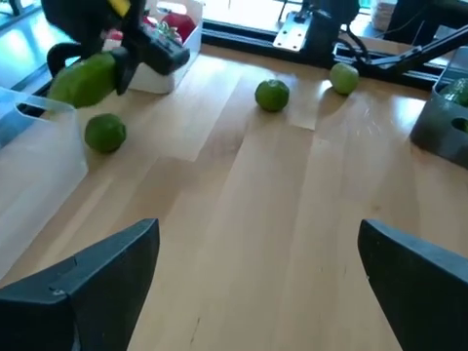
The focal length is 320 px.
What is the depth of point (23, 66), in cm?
211.2
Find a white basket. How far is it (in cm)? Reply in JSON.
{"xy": [149, 82], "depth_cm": 49.3}
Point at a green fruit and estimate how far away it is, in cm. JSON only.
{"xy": [273, 91], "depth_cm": 47.1}
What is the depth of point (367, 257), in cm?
9.9
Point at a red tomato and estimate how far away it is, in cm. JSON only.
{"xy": [180, 20], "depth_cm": 55.3}
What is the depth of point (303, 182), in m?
0.401
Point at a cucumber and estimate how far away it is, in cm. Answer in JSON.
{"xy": [457, 93], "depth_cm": 48.3}
